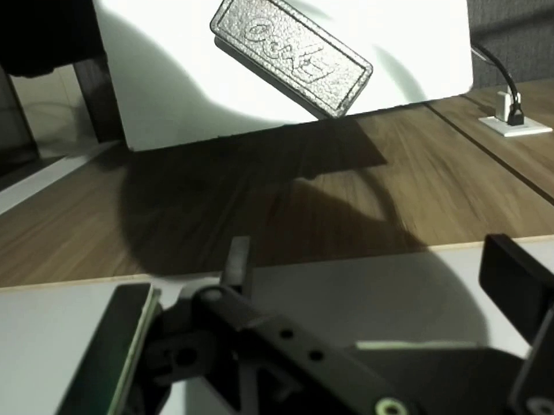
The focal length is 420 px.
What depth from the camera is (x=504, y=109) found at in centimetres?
82.7

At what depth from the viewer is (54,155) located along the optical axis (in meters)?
1.396

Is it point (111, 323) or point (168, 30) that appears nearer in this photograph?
point (111, 323)

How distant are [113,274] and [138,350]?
46.8 centimetres

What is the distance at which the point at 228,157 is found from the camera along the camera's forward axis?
0.970m

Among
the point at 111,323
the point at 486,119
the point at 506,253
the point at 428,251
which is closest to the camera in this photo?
the point at 111,323

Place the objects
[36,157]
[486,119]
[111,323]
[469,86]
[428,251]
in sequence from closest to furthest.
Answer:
1. [111,323]
2. [469,86]
3. [428,251]
4. [486,119]
5. [36,157]

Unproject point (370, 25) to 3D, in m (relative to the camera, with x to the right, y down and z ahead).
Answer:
(0.075, -0.147, 0.338)

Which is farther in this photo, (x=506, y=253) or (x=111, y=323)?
(x=506, y=253)

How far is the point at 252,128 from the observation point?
36.1 centimetres

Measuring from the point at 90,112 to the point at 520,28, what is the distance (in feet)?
4.234

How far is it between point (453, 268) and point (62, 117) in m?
1.321

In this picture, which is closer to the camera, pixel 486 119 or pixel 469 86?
pixel 469 86

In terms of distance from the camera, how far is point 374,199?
1.983 ft

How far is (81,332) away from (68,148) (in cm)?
110.8

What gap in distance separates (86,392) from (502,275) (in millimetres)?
129

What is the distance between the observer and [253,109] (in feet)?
1.177

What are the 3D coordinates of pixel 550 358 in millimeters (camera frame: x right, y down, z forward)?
(54, 30, 81)

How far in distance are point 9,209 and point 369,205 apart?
0.731 meters

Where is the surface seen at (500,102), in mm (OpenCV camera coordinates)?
(460, -216, 857)

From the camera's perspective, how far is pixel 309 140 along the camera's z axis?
99.5cm

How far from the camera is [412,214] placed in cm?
54.0

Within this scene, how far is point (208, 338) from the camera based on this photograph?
11.2 cm
